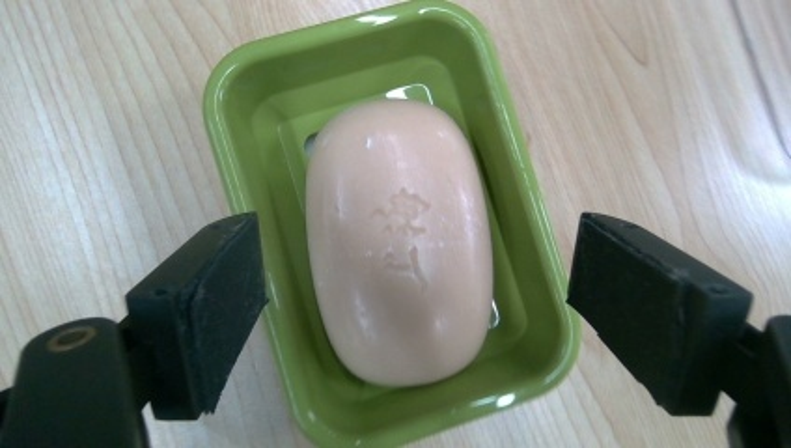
open gripper how much for the pale pink soap bar at pixel (400, 239)? Answer in a sentence. My estimate is 5.4 cm.
What's the camera depth reading for the green soap dish at pixel (411, 51)? Tell me briefly. Maybe 13.8 cm.
What is the distance between the camera and the pale pink soap bar at pixel (400, 239)? Answer in a sentence. The camera is 11.8 cm from the pale pink soap bar at pixel (400, 239).
